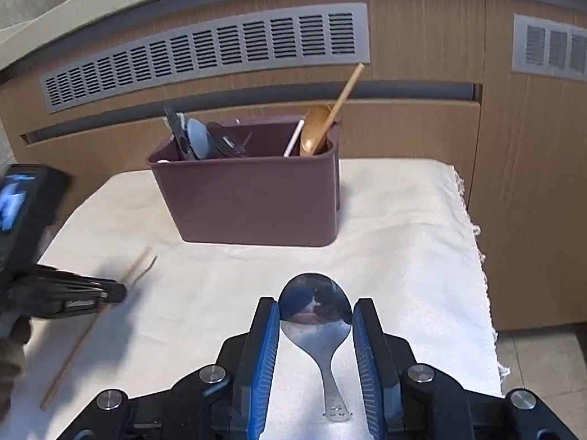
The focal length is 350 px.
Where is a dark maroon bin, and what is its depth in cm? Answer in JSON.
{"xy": [265, 198], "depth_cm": 31.5}
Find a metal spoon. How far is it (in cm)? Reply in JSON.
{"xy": [315, 309], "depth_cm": 11.4}
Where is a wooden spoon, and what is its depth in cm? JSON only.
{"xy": [318, 121], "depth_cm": 32.9}
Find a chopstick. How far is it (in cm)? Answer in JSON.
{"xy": [84, 337], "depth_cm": 26.5}
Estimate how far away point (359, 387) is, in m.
0.22
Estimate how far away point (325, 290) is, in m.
0.12
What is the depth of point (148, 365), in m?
0.24
